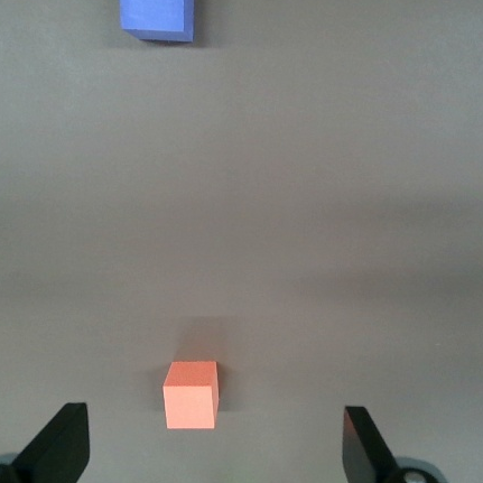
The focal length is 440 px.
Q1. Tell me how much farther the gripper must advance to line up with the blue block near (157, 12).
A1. about 26.5 centimetres

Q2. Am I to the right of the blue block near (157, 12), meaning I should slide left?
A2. yes

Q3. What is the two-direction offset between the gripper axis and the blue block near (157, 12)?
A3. 7.0 centimetres to the left and 25.5 centimetres up

